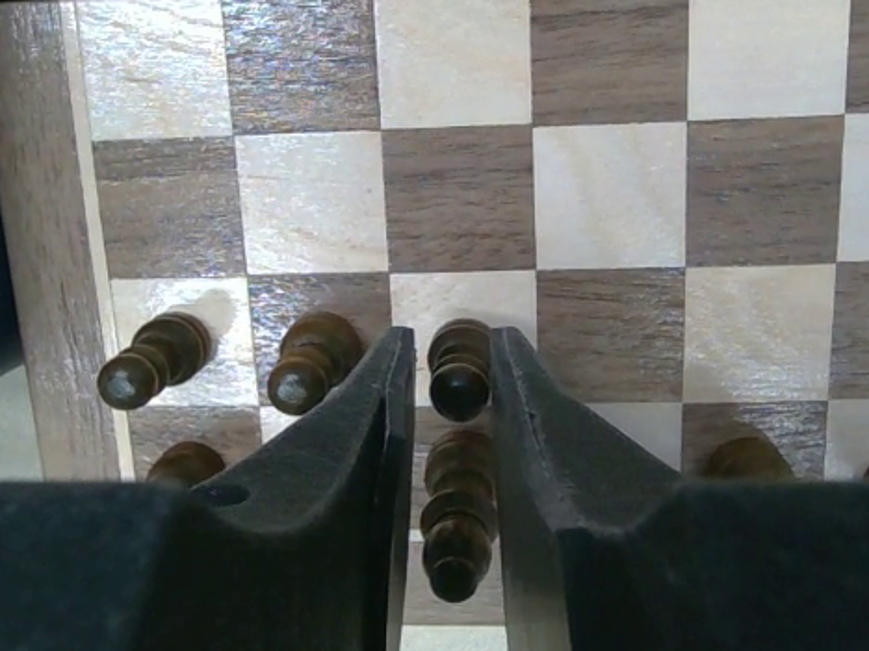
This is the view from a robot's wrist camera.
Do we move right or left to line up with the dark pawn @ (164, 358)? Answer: Left.
